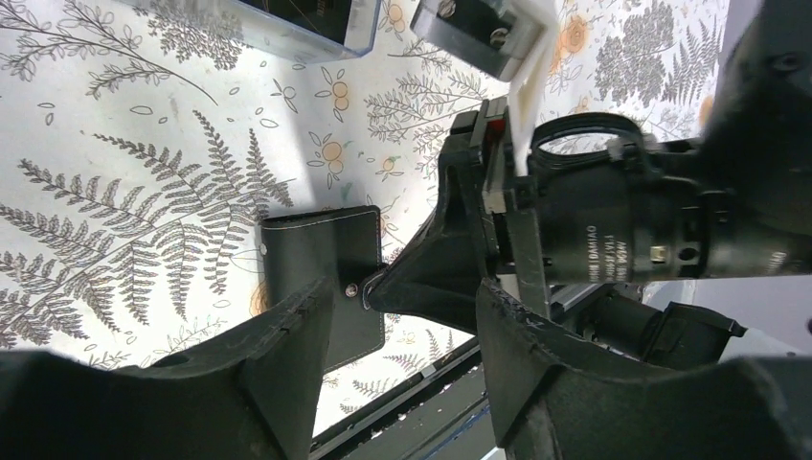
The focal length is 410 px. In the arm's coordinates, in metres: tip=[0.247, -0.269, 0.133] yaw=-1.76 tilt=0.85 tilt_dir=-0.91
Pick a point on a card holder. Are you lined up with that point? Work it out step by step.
Card holder: at (323, 243)
Spot straight below the gripper: (290, 227)
Error right in the picture: about 0.020 m
Error up in the picture: about -0.013 m
Picture right, in the arm's axes = (cos(yaw), sin(yaw)) = (cos(-1.76), sin(-1.76)) = (-0.188, -0.982)
Picture up, in the arm's axes = (-sin(yaw), cos(yaw)) = (0.982, -0.188)
Move = error right * picture right + error up * picture up = 0.020 * (-0.188, -0.982) + (-0.013) * (0.982, -0.188) = (-0.017, -0.017) m
New position = tip + move = (0.247, -0.269) + (-0.017, -0.017) = (0.230, -0.286) m
Distance to move = sqrt((-0.017)^2 + (-0.017)^2) = 0.024 m
Lined up (within 0.02 m)? 0.024 >= 0.02, so no
